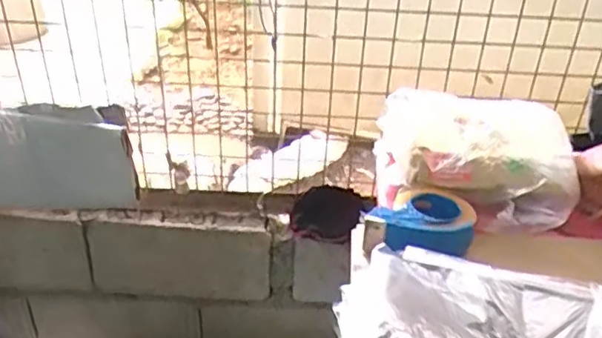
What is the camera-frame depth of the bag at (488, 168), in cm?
101.3
